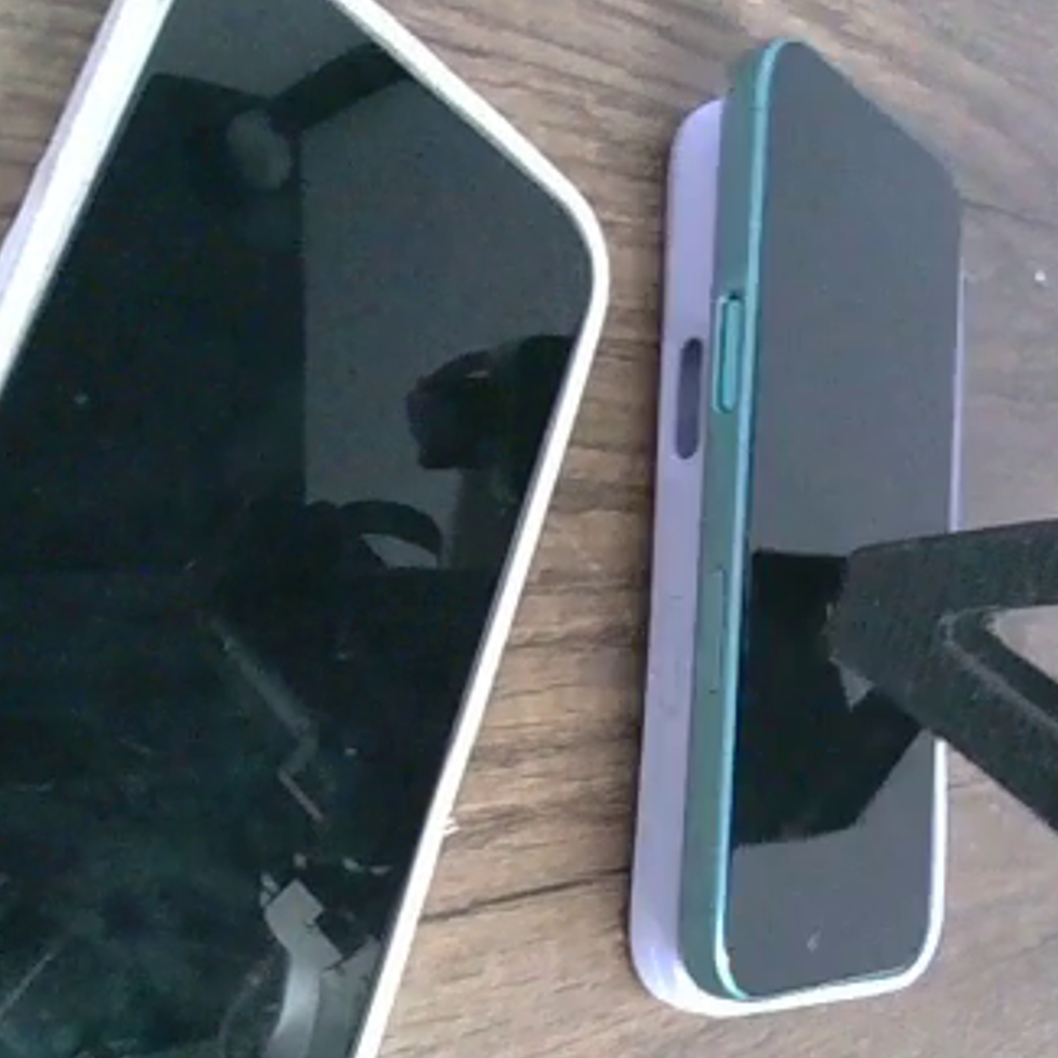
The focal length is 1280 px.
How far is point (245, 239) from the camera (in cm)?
14.8
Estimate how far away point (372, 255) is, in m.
0.160
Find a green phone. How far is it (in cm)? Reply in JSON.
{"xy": [812, 874], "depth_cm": 20.4}
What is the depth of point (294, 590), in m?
0.154
